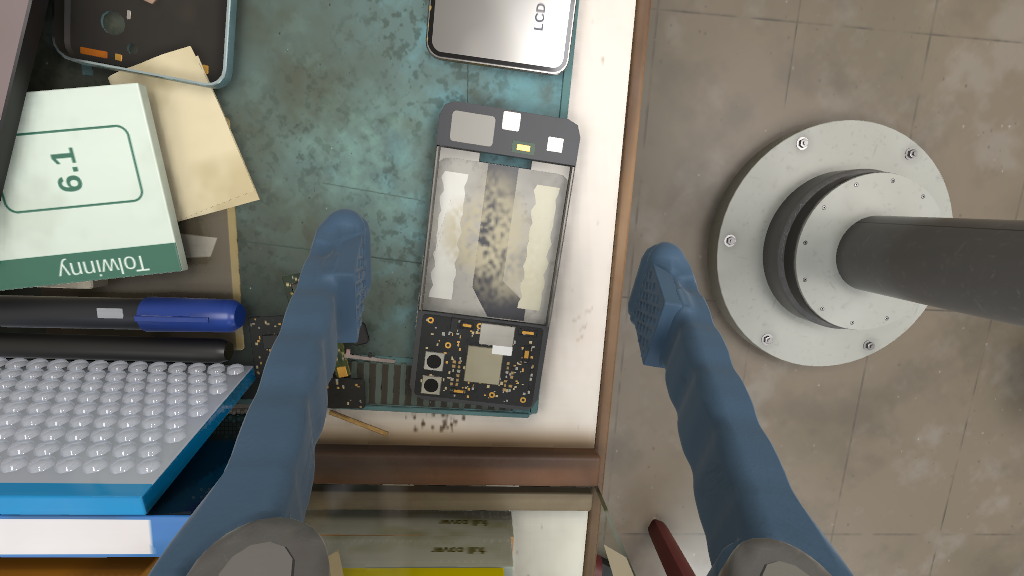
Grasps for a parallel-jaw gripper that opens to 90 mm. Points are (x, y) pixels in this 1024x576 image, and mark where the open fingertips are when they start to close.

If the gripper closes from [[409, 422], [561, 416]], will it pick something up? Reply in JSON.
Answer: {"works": false, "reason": "slips"}

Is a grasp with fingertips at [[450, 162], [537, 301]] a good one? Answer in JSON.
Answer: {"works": false, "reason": "too_narrow"}

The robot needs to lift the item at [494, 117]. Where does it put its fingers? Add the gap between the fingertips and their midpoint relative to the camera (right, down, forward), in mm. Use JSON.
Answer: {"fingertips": [[407, 261], [569, 279]], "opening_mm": 90, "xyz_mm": [-12, -9, 259]}

